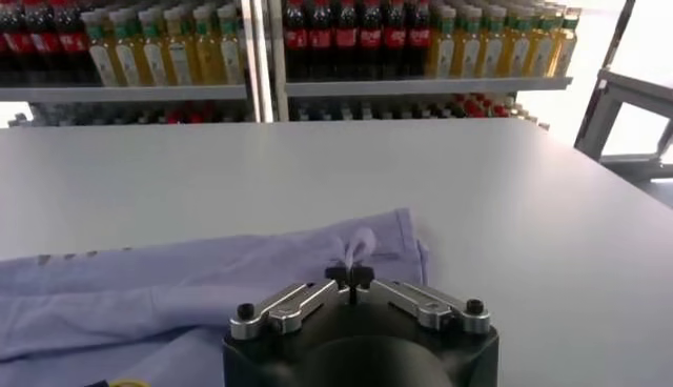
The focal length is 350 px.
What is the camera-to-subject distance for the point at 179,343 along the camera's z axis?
0.769ft

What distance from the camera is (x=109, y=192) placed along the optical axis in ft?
1.21

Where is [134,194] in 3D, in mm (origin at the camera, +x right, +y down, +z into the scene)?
(-218, -4, 366)

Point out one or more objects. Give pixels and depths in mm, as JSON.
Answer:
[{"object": "shirt", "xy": [178, 279], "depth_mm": 261}]

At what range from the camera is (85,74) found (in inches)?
39.06

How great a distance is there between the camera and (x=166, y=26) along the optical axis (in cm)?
96.8

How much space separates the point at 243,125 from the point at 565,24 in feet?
3.27

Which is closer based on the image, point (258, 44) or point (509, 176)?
point (509, 176)

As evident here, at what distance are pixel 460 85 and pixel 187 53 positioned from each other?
2.592ft

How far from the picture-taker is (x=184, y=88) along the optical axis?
3.257 ft

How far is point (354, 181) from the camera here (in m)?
0.39

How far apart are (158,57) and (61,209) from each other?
2.587 ft

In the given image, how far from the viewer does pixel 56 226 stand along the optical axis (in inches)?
12.52

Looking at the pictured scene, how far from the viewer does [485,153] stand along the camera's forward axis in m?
0.45

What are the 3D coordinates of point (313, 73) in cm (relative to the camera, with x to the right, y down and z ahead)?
(-7.9, -36.8, 102.7)

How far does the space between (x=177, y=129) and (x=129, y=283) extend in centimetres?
31.6

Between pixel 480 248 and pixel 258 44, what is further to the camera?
pixel 258 44

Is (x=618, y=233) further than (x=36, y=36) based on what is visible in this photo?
No
